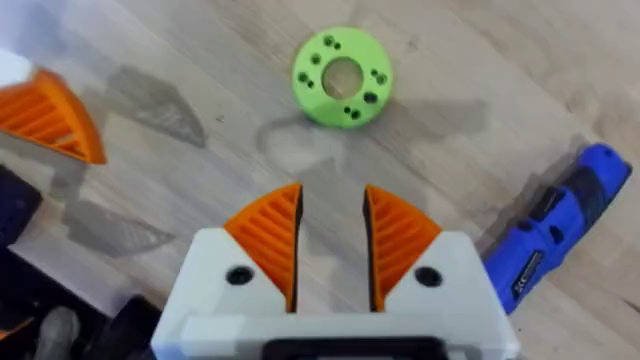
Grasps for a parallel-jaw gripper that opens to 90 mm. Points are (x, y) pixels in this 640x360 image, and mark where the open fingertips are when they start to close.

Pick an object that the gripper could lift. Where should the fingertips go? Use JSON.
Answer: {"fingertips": [[354, 132], [375, 33]]}

